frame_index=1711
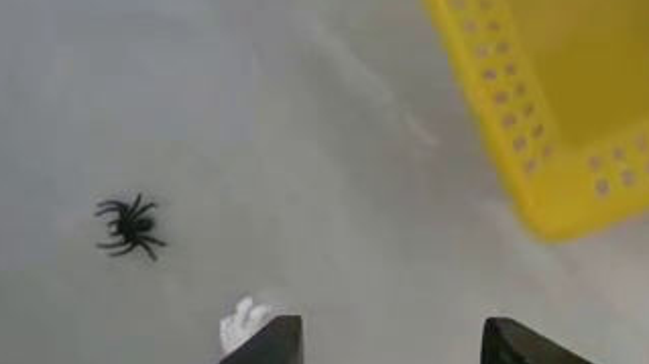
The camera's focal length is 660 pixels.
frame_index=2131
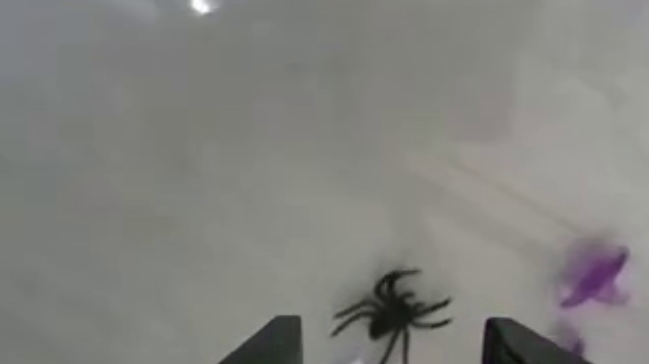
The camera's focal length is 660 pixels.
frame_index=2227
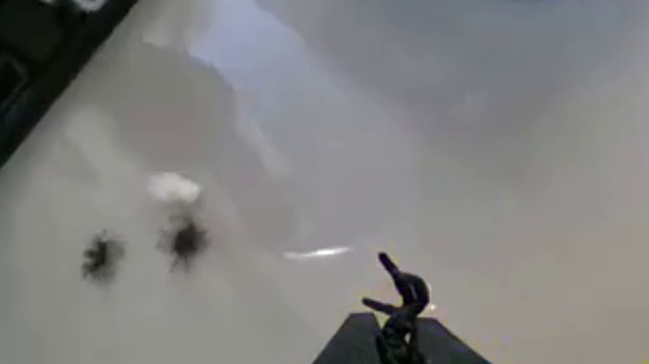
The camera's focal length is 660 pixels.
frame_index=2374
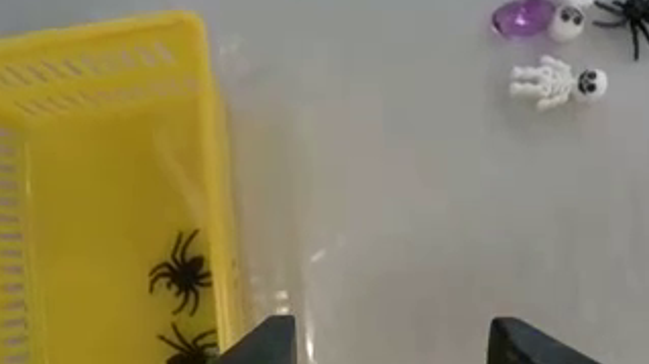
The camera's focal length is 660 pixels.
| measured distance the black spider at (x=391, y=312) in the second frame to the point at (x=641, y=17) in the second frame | 10cm. |
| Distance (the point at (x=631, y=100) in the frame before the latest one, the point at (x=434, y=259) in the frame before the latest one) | 11cm. |
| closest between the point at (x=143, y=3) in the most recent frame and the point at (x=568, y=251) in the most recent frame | The point at (x=568, y=251) in the most recent frame. |
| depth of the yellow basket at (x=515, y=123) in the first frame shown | 19cm. |
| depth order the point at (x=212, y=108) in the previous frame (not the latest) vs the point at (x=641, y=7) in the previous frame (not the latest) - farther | The point at (x=212, y=108) in the previous frame (not the latest). |
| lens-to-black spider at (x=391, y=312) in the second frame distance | 19cm. |
